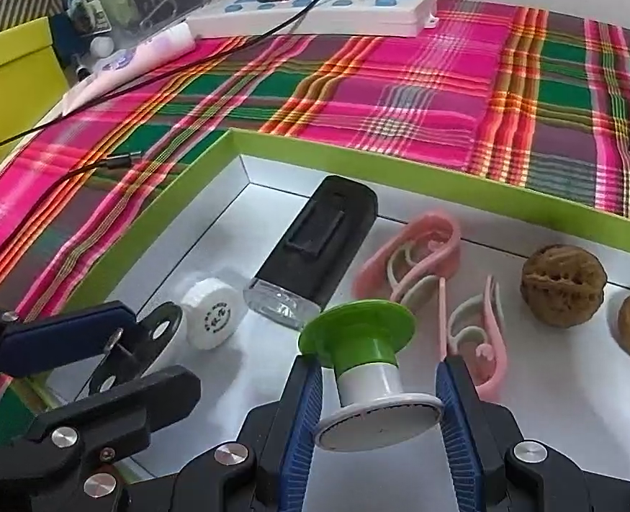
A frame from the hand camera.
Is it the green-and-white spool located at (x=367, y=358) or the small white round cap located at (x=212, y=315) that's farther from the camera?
small white round cap
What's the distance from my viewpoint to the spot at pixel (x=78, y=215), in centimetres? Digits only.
25.3
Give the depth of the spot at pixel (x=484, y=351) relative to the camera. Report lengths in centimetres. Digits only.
12.8
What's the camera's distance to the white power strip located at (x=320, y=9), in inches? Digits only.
13.5
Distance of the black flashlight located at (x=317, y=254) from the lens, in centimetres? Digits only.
16.1
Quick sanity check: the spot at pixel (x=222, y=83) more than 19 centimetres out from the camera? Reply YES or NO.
YES.
